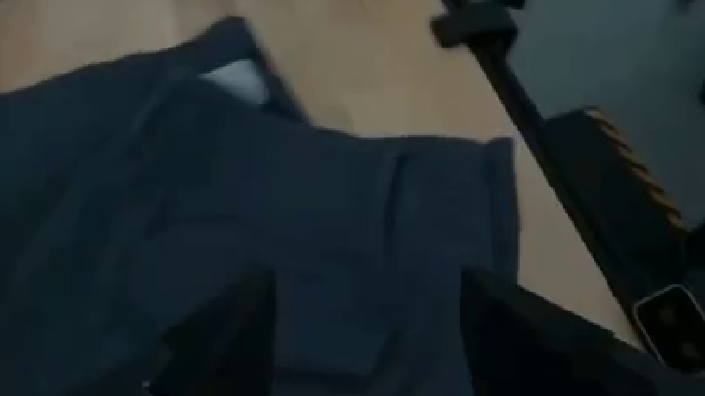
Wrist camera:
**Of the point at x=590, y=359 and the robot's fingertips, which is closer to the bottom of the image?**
The point at x=590, y=359 is closer to the bottom edge than the robot's fingertips.

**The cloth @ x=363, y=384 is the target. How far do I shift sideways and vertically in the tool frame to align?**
Move the gripper 0.2 inches right and 4.1 inches down.

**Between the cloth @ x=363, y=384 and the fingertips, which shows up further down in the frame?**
In the frame, the cloth @ x=363, y=384 appears further down.

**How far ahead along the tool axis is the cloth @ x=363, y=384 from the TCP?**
Around 4.2 inches to go.

